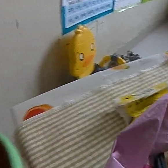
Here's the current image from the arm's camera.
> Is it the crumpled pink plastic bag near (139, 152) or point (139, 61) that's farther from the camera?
point (139, 61)
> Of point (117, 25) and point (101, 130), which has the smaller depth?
point (101, 130)
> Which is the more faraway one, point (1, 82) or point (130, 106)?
point (1, 82)
